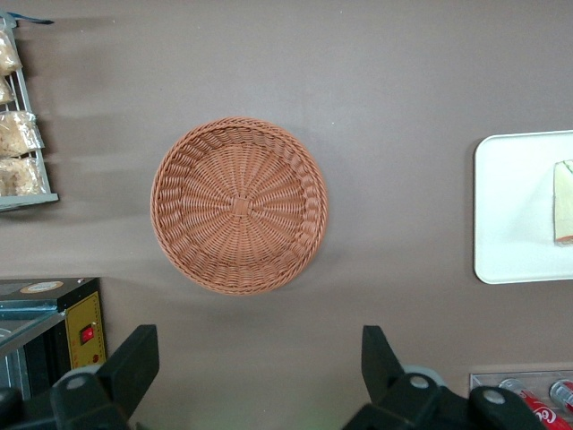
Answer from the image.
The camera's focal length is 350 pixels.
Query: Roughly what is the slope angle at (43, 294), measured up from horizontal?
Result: 88°
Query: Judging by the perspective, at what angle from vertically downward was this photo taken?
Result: 7°
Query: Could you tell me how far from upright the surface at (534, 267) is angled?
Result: 89°
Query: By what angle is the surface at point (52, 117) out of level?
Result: 0°
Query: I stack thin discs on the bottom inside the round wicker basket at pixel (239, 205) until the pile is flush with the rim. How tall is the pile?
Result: 1.7 inches
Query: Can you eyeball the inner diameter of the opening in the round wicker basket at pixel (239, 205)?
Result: 10.9 inches
